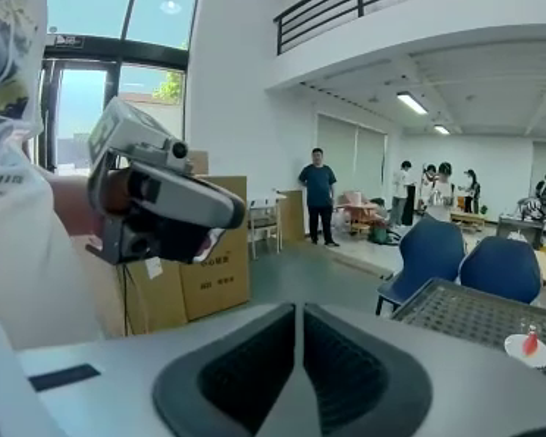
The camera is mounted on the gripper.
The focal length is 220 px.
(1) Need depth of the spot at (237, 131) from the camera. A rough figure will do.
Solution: I'd say 279 cm.
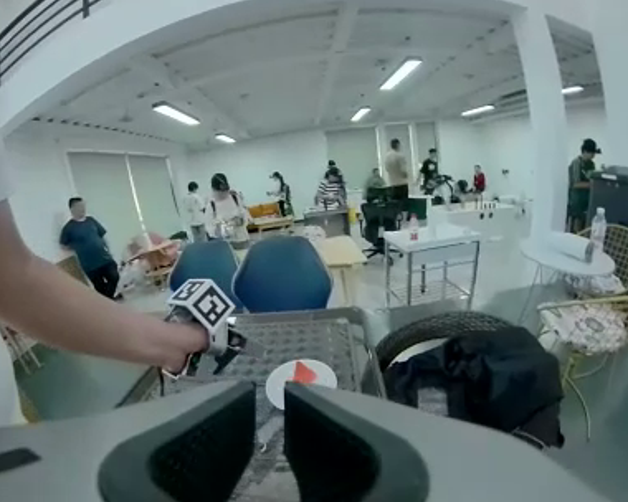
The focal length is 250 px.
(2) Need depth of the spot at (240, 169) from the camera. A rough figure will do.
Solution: I'd say 532 cm.
